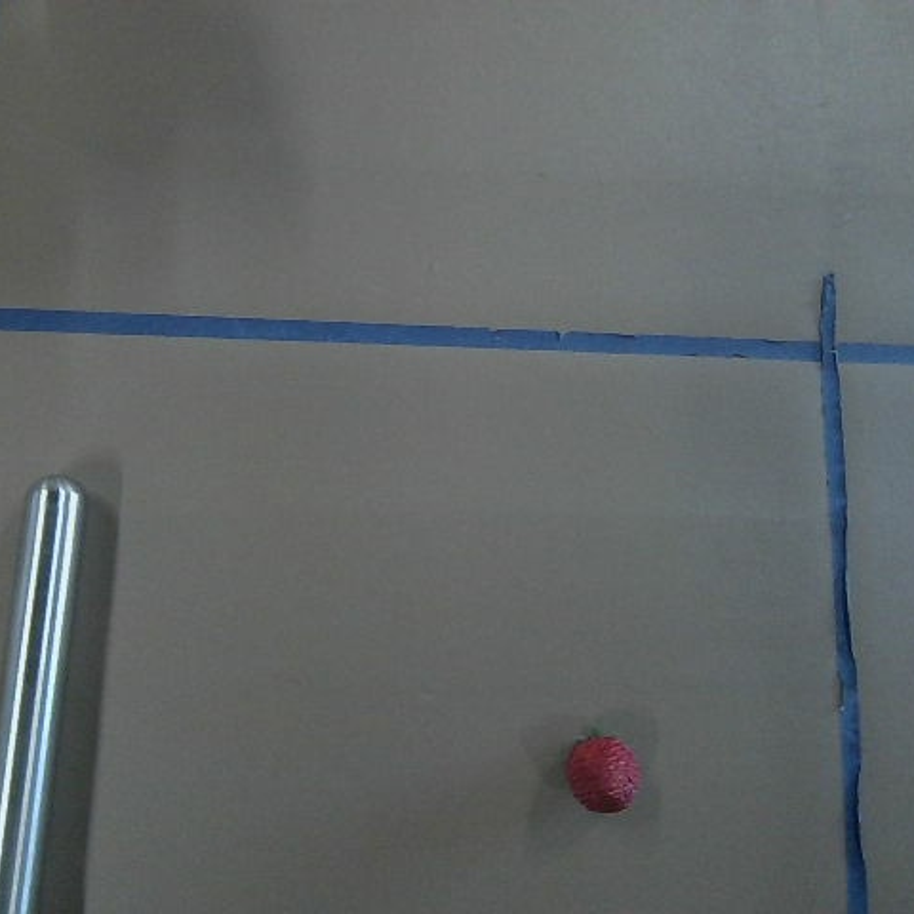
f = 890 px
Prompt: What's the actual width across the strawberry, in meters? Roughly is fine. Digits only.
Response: 0.03

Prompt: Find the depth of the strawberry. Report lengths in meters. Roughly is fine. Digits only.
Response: 0.36

